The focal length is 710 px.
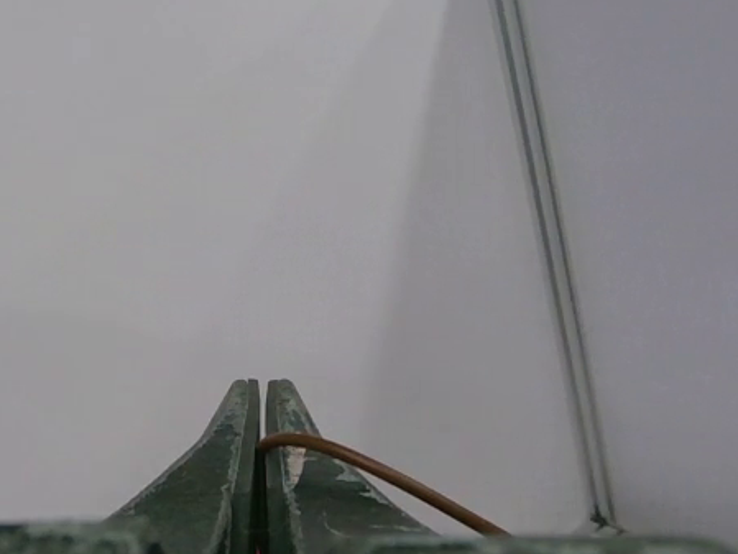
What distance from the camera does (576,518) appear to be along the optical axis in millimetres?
1104

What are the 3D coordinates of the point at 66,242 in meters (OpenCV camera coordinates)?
(-0.264, -0.030, 0.590)

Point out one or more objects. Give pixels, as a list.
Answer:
- cable (387, 475)

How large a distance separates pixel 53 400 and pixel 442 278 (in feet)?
1.613

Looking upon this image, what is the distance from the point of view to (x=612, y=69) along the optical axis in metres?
0.896

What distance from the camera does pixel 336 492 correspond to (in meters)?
0.086

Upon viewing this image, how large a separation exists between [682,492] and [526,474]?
0.214m

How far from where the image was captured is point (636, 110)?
2.929 feet

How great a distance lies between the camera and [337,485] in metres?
0.089

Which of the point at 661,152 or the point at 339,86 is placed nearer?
the point at 339,86

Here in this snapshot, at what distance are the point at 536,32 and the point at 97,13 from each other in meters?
0.565

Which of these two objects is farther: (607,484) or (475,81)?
(607,484)

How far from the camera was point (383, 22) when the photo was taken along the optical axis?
0.825m

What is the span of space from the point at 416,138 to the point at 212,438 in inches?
30.96

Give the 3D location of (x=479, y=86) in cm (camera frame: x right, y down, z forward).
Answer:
(13.5, -24.1, 93.7)

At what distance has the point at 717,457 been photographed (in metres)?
0.980

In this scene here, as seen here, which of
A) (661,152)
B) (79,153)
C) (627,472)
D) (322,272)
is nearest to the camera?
(79,153)

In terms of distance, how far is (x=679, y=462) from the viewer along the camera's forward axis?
102.1 centimetres
